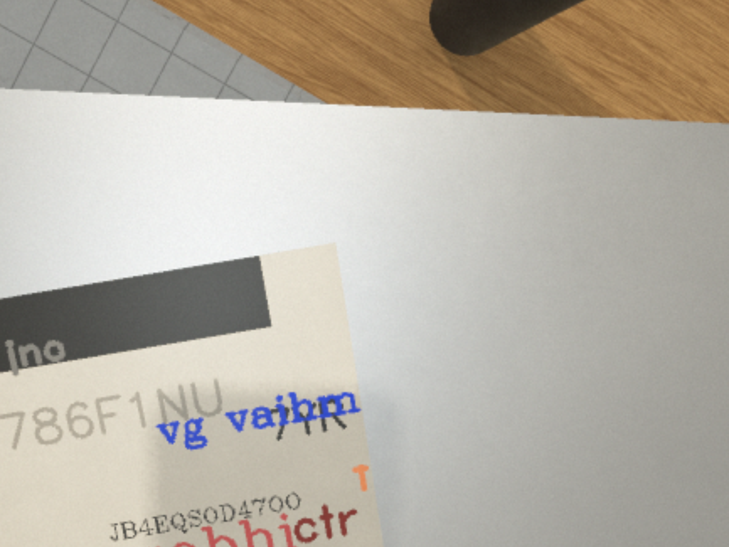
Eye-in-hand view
the spot at column 514, row 512 z distance from camera:
17.3 cm.
the spot at column 53, row 128 depth (from camera):
15.0 cm.
depth diff the spot at column 696, row 2 - the spot at column 189, row 300:
79.0 cm.
distance camera to the spot at column 189, row 529:
16.5 cm.
distance camera to the spot at column 633, row 249:
16.8 cm.
the spot at column 462, row 254 z-depth:
16.4 cm.
